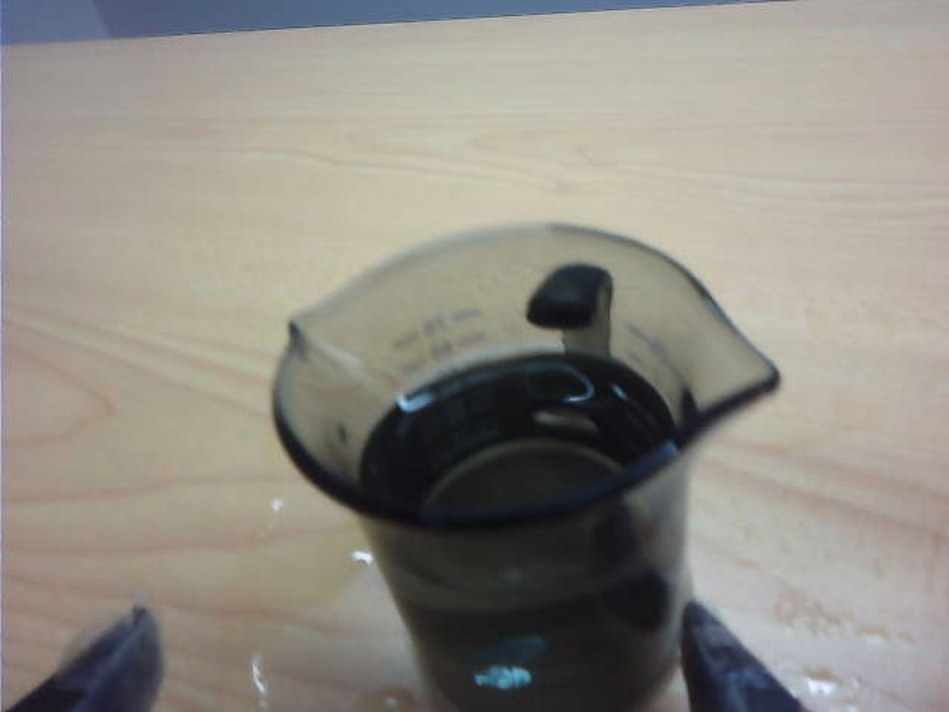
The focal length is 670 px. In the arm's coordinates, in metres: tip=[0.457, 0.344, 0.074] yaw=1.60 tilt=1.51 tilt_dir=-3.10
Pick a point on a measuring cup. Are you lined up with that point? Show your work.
Measuring cup: pixel (506, 393)
Going straight down, the gripper lands at: (445, 688)
Offset right in the image ≈ 0.014 m
Offset up in the image ≈ 0.040 m
Image right, in the arm's axes = (cos(yaw), sin(yaw)) = (cos(1.60), sin(1.60)) = (-0.029, 1.000)
Image up, in the arm's axes = (-sin(yaw), cos(yaw)) = (-1.000, -0.029)
Move = offset right * image right + offset up * image up = 0.014 * (-0.029, 1.000) + 0.040 * (-1.000, -0.029) = (-0.040, 0.013) m
Target = tip + move = (0.457, 0.344) + (-0.040, 0.013) = (0.417, 0.357) m
Distance to move = sqrt((-0.040)^2 + 0.013^2) = 0.042 m
Lined up (within 0.02 m)? 0.042 >= 0.02, so no
